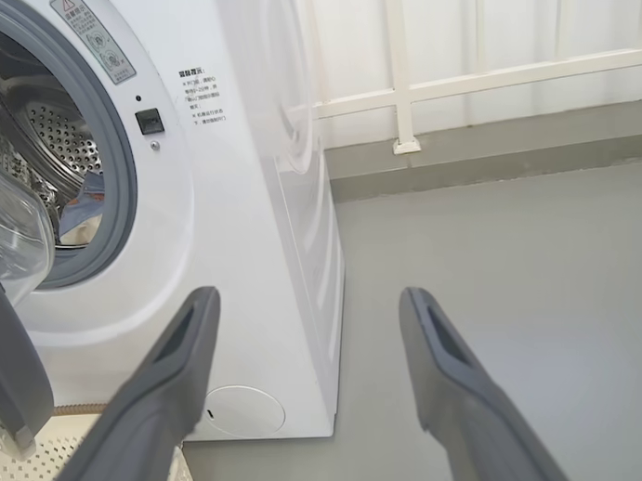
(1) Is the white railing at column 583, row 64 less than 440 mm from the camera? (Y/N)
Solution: N.
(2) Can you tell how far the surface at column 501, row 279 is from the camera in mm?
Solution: Around 845 mm.
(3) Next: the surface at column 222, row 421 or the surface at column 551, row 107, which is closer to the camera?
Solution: The surface at column 222, row 421.
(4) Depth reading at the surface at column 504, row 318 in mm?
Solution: Around 753 mm.
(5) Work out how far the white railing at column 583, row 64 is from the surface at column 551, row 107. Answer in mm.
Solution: Around 160 mm.
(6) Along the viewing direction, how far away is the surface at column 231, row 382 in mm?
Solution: Around 540 mm.
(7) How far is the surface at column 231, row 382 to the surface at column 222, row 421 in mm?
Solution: Around 76 mm.
